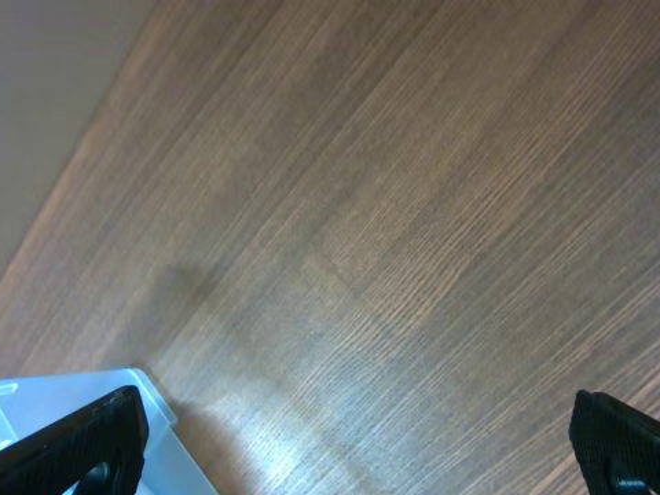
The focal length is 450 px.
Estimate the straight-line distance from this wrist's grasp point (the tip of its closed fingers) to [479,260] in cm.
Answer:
21.5

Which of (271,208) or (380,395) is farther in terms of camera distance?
(271,208)

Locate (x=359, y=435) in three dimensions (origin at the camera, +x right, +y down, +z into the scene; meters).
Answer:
(0.022, 0.134, 0.318)

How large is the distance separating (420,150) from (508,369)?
158 millimetres

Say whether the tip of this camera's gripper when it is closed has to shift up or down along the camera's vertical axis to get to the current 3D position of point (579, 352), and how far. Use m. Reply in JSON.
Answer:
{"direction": "down", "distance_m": 0.029}

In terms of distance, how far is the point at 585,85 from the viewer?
0.264 metres

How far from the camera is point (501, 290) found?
28.0cm

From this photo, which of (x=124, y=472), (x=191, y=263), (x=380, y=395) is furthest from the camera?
(x=191, y=263)

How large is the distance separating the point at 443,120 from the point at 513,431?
210 millimetres

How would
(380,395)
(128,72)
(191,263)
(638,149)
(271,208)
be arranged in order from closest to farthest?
(638,149) < (380,395) < (271,208) < (191,263) < (128,72)

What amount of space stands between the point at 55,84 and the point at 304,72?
246mm

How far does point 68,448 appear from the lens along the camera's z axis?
74mm

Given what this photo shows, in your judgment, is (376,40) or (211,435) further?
(211,435)

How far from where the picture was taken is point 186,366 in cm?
39.5

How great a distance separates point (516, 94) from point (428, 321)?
16.2 centimetres

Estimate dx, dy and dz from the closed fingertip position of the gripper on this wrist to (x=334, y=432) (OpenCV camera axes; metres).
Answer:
(-0.004, 0.101, 0.233)

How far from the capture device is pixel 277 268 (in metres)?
0.359

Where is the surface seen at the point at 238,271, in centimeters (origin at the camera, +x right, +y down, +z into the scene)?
(-7.4, 2.0, 37.5)

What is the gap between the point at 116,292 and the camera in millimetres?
438

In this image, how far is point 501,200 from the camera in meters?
0.283

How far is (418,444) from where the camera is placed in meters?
0.298

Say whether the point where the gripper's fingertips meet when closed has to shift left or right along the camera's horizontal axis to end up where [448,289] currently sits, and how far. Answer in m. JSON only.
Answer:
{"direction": "right", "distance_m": 0.072}

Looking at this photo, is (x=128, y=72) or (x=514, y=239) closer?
(x=514, y=239)

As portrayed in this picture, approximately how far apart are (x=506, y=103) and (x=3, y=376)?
568mm

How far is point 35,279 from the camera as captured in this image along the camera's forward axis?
494mm

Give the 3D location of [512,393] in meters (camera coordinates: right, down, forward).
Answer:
(0.116, 0.093, 0.273)

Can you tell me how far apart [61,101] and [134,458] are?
1.486 feet
